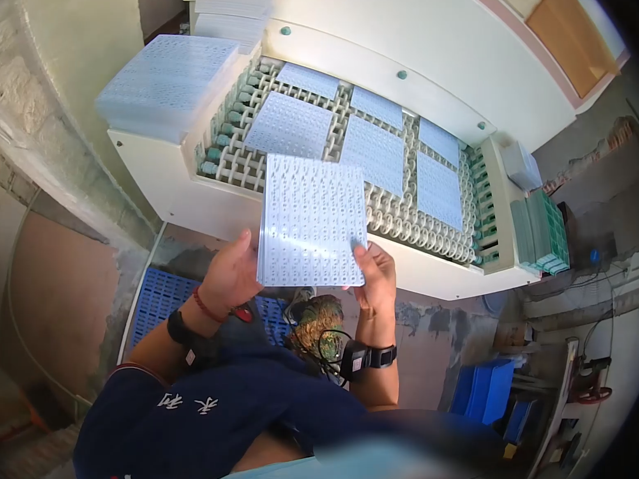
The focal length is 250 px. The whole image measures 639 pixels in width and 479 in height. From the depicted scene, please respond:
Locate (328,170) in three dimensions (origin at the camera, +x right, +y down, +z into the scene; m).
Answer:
(0.014, -0.100, 0.355)

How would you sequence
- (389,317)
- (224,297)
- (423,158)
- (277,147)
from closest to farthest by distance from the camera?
(224,297)
(389,317)
(277,147)
(423,158)

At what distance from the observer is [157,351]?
296 millimetres

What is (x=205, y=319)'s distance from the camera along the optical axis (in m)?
0.31

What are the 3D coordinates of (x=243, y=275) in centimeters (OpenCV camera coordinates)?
(-10.3, 4.9, 33.0)

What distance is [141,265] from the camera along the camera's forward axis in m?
1.04

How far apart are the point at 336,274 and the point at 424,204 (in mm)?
311

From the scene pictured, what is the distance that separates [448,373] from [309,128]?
1857 millimetres

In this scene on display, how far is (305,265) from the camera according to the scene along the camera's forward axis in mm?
322

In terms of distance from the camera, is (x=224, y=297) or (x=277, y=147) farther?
(x=277, y=147)

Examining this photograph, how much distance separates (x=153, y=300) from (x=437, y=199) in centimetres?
125.8

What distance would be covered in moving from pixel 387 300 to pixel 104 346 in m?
1.40

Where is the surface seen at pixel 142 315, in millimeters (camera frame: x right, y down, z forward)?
(-867, 394, 986)

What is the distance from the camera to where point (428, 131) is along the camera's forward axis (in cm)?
62.8

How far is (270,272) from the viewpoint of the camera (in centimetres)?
30.4

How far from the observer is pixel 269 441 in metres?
0.18

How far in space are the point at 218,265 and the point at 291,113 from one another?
1.187 ft

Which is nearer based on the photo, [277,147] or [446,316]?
[277,147]

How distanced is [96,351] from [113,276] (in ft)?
1.45

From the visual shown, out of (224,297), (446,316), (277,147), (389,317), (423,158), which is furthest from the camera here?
(446,316)

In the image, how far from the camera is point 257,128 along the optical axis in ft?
1.48

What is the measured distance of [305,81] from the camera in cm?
53.4
